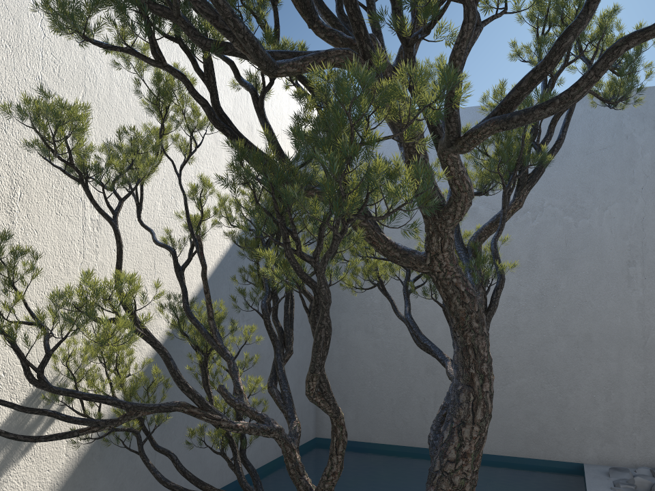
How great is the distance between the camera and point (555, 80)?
91.4 inches

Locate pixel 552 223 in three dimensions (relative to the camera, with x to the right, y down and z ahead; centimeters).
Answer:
(171, -17, 463)

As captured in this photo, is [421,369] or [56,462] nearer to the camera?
[56,462]

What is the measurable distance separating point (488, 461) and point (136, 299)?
10.0 ft

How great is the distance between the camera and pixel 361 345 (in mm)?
5081

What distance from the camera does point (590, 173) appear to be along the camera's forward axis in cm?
456

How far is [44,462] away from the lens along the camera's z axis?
2444 millimetres

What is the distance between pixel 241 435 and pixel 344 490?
156cm

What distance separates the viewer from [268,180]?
4.94 feet

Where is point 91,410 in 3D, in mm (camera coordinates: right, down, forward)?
(-1085, 754, 2709)

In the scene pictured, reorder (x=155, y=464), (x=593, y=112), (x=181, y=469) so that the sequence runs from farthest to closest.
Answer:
1. (x=593, y=112)
2. (x=155, y=464)
3. (x=181, y=469)

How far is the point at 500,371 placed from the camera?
4.66 meters

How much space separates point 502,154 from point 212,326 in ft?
4.05

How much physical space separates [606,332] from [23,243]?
12.7 ft

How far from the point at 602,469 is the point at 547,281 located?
140 cm

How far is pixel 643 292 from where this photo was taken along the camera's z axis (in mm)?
4352

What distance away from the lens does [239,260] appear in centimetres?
403

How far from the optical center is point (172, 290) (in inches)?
131

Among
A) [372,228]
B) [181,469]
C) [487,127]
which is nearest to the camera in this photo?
[487,127]

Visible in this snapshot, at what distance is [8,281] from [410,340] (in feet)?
11.8

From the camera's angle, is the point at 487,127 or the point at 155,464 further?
the point at 155,464

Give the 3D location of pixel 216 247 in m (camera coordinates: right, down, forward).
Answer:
(-0.69, 0.01, 3.77)

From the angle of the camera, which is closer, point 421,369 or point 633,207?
point 633,207
